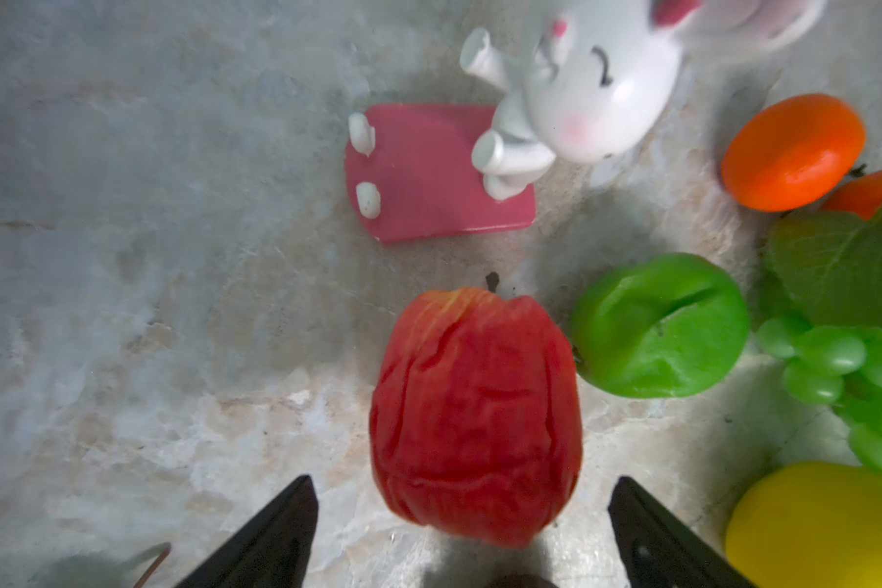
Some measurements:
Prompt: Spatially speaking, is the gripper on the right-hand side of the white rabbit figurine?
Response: no

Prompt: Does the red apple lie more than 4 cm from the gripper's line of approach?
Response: no

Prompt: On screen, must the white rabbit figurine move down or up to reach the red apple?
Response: down

